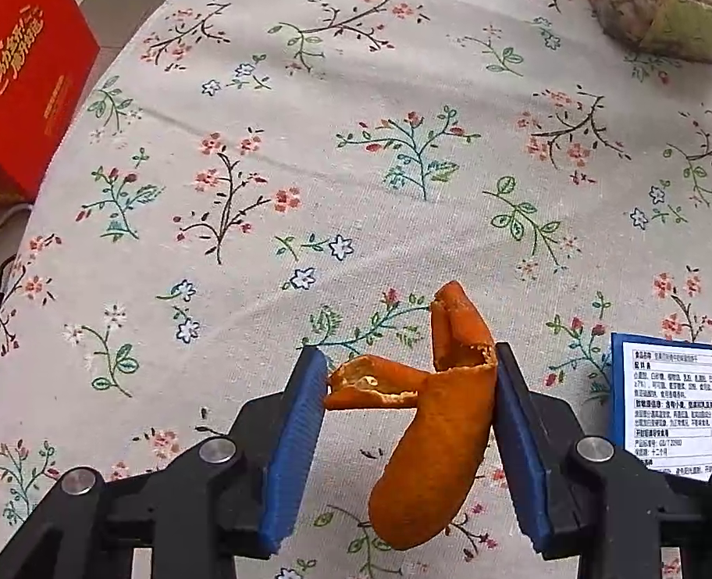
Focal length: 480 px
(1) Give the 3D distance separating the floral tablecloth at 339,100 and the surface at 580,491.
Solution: 180 mm
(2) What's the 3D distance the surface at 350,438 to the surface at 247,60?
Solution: 173 mm
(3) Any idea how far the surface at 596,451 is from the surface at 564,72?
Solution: 195 mm
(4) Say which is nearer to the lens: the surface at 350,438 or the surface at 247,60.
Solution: The surface at 350,438
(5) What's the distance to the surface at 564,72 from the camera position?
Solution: 201 mm
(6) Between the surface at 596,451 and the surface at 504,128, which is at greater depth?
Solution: The surface at 504,128
